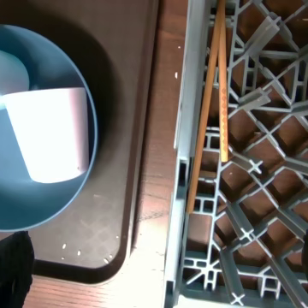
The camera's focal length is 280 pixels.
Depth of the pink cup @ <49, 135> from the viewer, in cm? 24.5 centimetres
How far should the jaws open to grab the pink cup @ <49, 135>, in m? 0.065 metres
